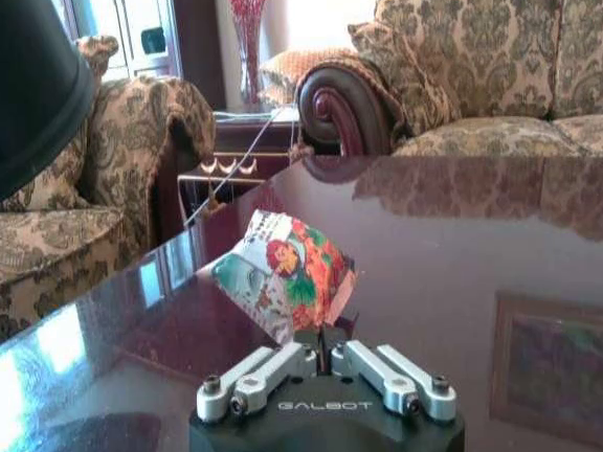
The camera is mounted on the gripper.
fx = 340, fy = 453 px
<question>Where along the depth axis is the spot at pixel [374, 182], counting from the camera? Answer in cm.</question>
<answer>Approx. 55.0 centimetres.</answer>
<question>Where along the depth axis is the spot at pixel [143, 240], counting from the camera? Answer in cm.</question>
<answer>Approx. 80.7 centimetres.</answer>
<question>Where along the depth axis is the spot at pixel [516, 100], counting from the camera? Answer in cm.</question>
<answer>Approx. 138.2 centimetres.</answer>
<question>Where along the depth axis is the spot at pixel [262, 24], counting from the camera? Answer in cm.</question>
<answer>Approx. 221.1 centimetres.</answer>
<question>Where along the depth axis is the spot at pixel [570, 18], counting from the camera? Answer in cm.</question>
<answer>Approx. 131.1 centimetres.</answer>
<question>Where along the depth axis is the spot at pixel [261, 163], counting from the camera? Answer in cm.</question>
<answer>Approx. 148.7 centimetres.</answer>
